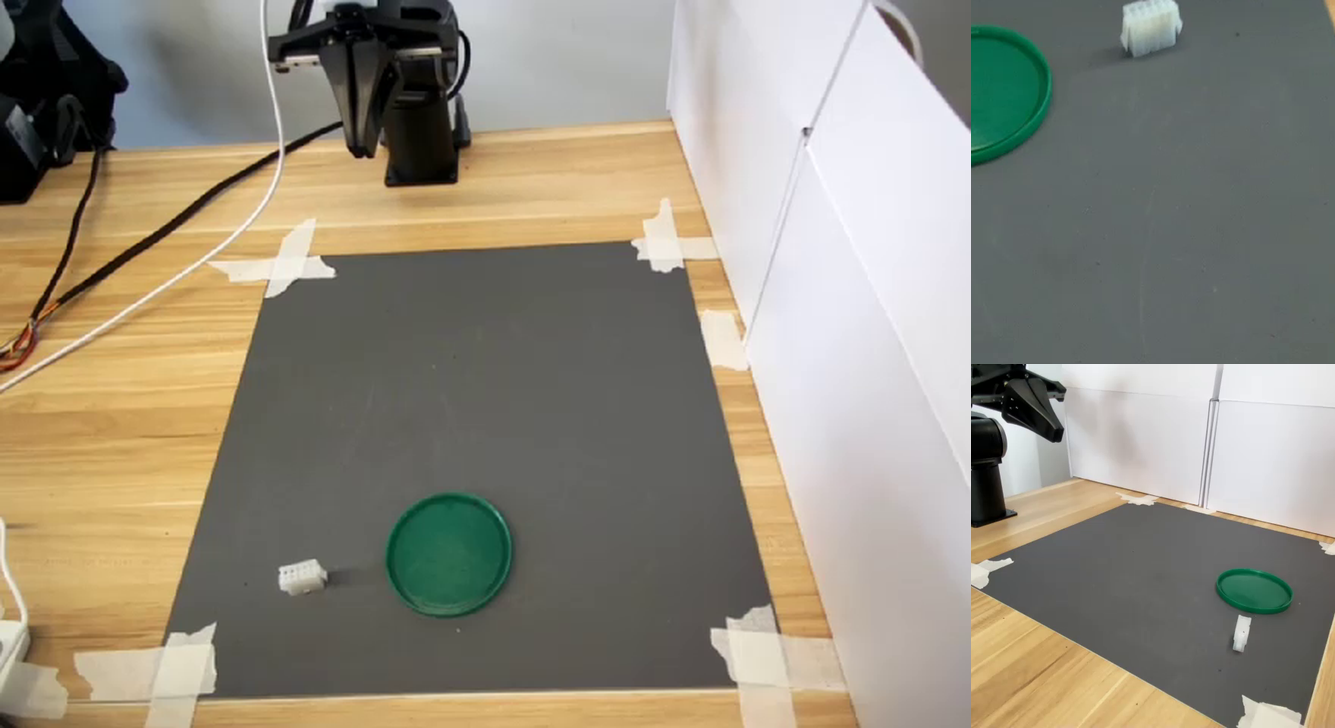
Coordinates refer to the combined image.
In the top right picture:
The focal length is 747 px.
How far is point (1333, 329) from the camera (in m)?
0.300
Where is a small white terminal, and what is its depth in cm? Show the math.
Location: (1151, 26)
Opposite edges: (1120, 34), (1180, 15)
Size in pixels = sqrt((1180 - 1120)^2 + (34 - 15)^2) = 63 px
Actual size: about 3.1 cm
Depth = focal length * actual size / size in pixels = 747 * 3.1 / 63 = 36.8 cm
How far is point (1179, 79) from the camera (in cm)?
37.2
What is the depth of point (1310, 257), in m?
0.317
